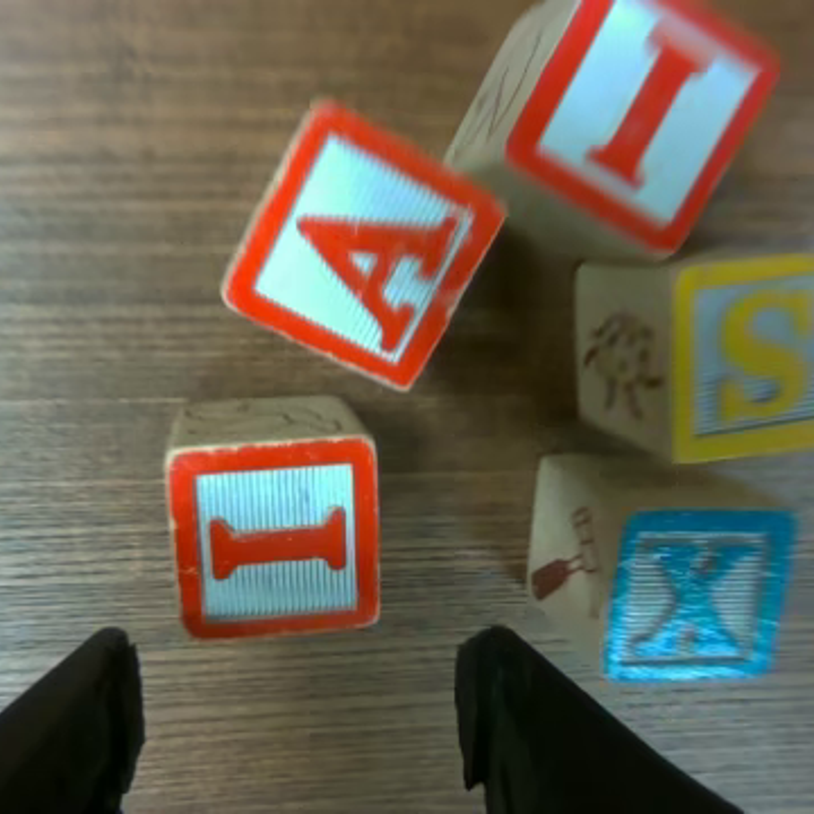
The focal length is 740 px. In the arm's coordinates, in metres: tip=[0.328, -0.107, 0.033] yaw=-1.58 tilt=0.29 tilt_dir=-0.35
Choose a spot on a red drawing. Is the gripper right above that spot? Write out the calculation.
Red drawing: pixel (317, 541)
Where the gripper would land: (296, 621)
Error right in the picture ~ 0.003 m
Error up in the picture ~ 0.013 m
Picture right, in the arm's axes = (cos(yaw), sin(yaw)) = (cos(-1.58), sin(-1.58)) = (-0.009, -1.000)
Picture up, in the arm's axes = (-sin(yaw), cos(yaw)) = (1.000, -0.009)
Move = error right * picture right + error up * picture up = 0.003 * (-0.009, -1.000) + 0.013 * (1.000, -0.009) = (0.013, -0.003) m
Target = tip + move = (0.328, -0.107) + (0.013, -0.003) = (0.341, -0.110) m
Distance to move = sqrt(0.013**2 + (-0.003)**2) = 0.013 m
Lined up (within 0.02 m)? 0.013 < 0.02, so yes
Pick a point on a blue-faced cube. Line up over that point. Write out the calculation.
Blue-faced cube: pixel (659, 564)
Where the gripper would land: (296, 621)
Error right in the picture ~ 0.056 m
Error up in the picture ~ 0.007 m
Picture right, in the arm's axes = (cos(yaw), sin(yaw)) = (cos(-1.58), sin(-1.58)) = (-0.009, -1.000)
Picture up, in the arm's axes = (-sin(yaw), cos(yaw)) = (1.000, -0.009)
Move = error right * picture right + error up * picture up = 0.056 * (-0.009, -1.000) + 0.007 * (1.000, -0.009) = (0.006, -0.056) m
Target = tip + move = (0.328, -0.107) + (0.006, -0.056) = (0.334, -0.163) m
Distance to move = sqrt(0.006**2 + (-0.056)**2) = 0.056 m
Lined up to begin with (within 0.02 m)? 0.056 >= 0.02, so no
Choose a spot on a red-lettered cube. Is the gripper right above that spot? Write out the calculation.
Red-lettered cube: pixel (629, 82)
Where the gripper would land: (296, 621)
Error right in the picture ~ 0.043 m
Error up in the picture ~ 0.075 m
Picture right, in the arm's axes = (cos(yaw), sin(yaw)) = (cos(-1.58), sin(-1.58)) = (-0.009, -1.000)
Picture up, in the arm's axes = (-sin(yaw), cos(yaw)) = (1.000, -0.009)
Move = error right * picture right + error up * picture up = 0.043 * (-0.009, -1.000) + 0.075 * (1.000, -0.009) = (0.075, -0.044) m
Target = tip + move = (0.328, -0.107) + (0.075, -0.044) = (0.403, -0.151) m
Distance to move = sqrt(0.075**2 + (-0.044)**2) = 0.087 m
Lined up (within 0.02 m)? 0.087 >= 0.02, so no
